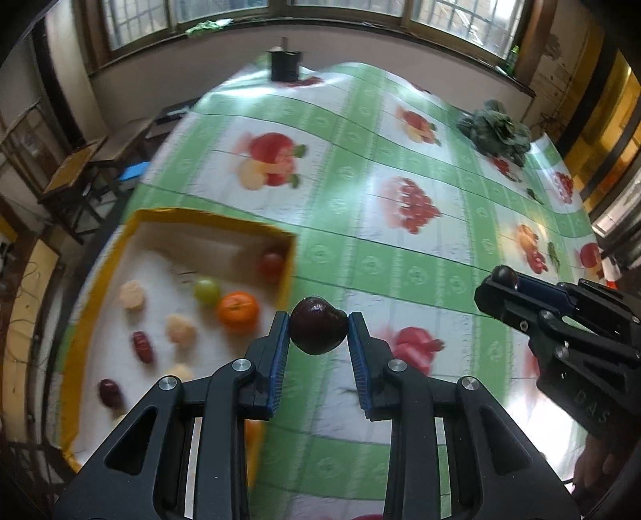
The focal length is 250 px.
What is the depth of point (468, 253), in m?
0.256
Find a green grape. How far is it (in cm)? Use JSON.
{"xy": [206, 291], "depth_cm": 19.5}
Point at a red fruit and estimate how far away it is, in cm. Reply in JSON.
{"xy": [271, 262], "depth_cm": 20.7}
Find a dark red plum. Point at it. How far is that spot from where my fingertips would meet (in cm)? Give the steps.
Where the fingertips would meet: pixel (317, 325), depth: about 13.1 cm
Dark red plum: pixel (317, 330), depth: about 11.2 cm
Ahead = object depth - fingertip depth = 11.2 - 13.1 = -1.9 cm
Right of the fingertips: about 0.0 cm
Down from the fingertips: about -0.3 cm
Total distance = sqrt(ahead^2 + right^2 + down^2) = sqrt((-1.9)^2 + 0.0^2 + (-0.3)^2) = 1.9 cm
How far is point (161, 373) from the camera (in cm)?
17.2
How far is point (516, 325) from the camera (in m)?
0.091
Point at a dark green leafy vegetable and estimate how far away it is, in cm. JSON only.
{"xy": [497, 130], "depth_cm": 33.8}
